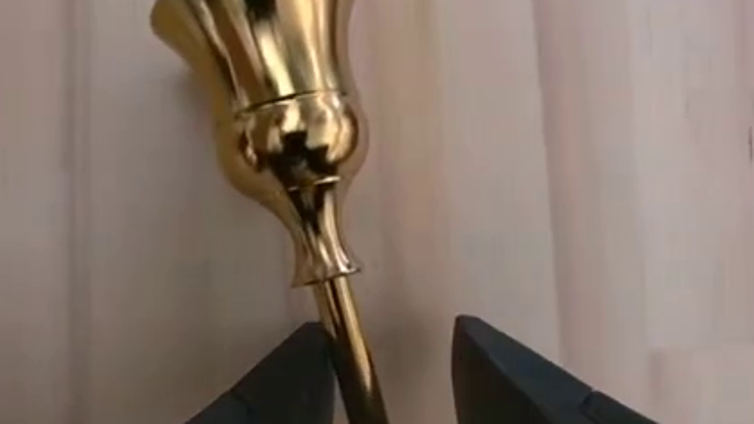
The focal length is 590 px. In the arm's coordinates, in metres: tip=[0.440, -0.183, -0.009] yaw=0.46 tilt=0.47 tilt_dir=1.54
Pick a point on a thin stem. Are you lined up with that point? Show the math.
Thin stem: at (350, 356)
Spot straight below the gripper: (393, 340)
Offset right in the image ≈ -0.013 m
Offset up in the image ≈ 0.000 m
Image right, in the arm's axes = (cos(yaw), sin(yaw)) = (cos(0.46), sin(0.46)) = (0.896, 0.444)
Image up, in the arm's axes = (-sin(yaw), cos(yaw)) = (-0.444, 0.896)
Move = offset right × image right + offset up × image up = -0.013 × (0.896, 0.444) + 0.000 × (-0.444, 0.896) = (-0.012, -0.006) m
New position = tip + move = (0.440, -0.183) + (-0.012, -0.006) = (0.428, -0.189) m
Distance to move = √((-0.012)² + (-0.006)²) = 0.013 m
Lined up (within 0.02 m)? 0.013 < 0.02, so yes
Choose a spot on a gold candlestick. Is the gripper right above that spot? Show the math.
Gold candlestick: at (291, 130)
Spot straight below the gripper: (393, 340)
Offset right in the image ≈ -0.024 m
Offset up in the image ≈ 0.032 m
Image right, in the arm's axes = (cos(yaw), sin(yaw)) = (cos(0.46), sin(0.46)) = (0.896, 0.444)
Image up, in the arm's axes = (-sin(yaw), cos(yaw)) = (-0.444, 0.896)
Move = offset right × image right + offset up × image up = -0.024 × (0.896, 0.444) + 0.032 × (-0.444, 0.896) = (-0.036, 0.018) m
New position = tip + move = (0.440, -0.183) + (-0.036, 0.018) = (0.404, -0.165) m
Distance to move = √((-0.036)² + 0.018²) = 0.040 m
Lined up (within 0.02 m)? 0.040 ≥ 0.02, so no
